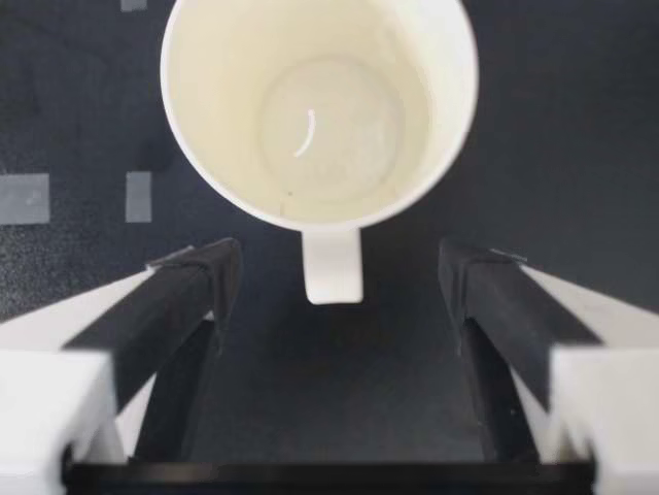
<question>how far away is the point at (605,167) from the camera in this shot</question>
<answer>I'd say 24.6 centimetres.</answer>
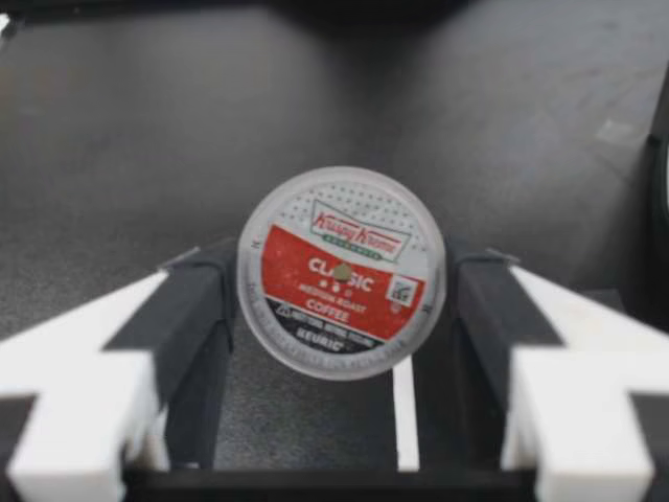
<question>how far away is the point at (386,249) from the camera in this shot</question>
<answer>I'd say 11.9 centimetres.</answer>
